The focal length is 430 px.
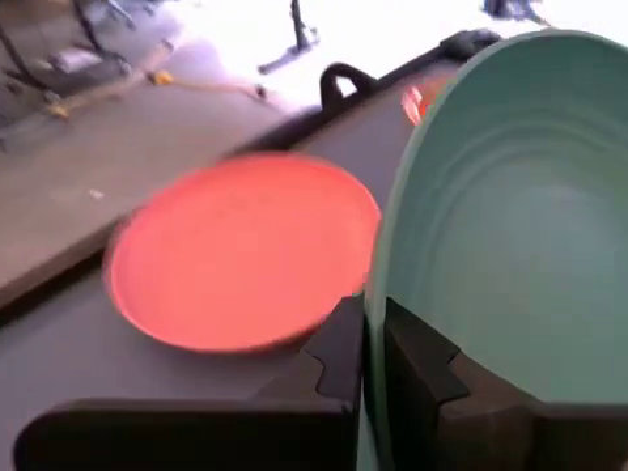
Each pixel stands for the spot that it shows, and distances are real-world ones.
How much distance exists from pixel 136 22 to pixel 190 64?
1196mm

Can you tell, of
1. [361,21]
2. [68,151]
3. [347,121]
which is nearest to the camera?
[347,121]

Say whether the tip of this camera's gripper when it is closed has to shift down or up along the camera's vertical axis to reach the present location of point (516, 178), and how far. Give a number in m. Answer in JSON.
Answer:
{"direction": "up", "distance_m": 0.041}

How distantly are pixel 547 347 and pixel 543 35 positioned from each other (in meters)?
0.109

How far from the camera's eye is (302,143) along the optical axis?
17.93 inches

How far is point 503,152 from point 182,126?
8.217 feet

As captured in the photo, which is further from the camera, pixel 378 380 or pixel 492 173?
pixel 492 173

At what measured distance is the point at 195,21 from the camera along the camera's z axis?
149.78 inches

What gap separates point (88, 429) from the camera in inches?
1.38

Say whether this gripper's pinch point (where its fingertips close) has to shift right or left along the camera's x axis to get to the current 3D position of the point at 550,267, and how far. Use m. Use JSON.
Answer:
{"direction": "right", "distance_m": 0.074}

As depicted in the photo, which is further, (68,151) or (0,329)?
(68,151)

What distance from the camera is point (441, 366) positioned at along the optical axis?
2.66 inches

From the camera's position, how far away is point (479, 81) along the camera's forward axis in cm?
14.0

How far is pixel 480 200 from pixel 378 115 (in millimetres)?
357

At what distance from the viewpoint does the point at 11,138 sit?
2.565 meters

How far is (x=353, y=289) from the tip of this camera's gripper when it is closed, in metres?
0.186

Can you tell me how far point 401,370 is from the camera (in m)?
0.075

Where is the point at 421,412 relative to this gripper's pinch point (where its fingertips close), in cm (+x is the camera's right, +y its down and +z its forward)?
(0.4, 0.7, -4.4)

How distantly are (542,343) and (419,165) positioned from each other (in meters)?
0.078

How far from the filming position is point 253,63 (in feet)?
9.728

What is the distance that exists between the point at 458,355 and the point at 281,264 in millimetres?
255

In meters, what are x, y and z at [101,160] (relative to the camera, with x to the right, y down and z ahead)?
(-1.130, -0.400, 2.274)

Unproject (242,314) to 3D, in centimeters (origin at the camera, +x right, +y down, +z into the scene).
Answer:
(-4.9, 5.4, 29.2)

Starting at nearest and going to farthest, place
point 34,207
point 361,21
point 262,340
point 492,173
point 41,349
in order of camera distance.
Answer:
point 492,173, point 262,340, point 41,349, point 34,207, point 361,21

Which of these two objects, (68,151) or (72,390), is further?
(68,151)

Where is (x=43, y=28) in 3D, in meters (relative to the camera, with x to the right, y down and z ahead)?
(-1.984, -1.525, 3.147)

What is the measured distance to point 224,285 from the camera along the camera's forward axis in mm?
313
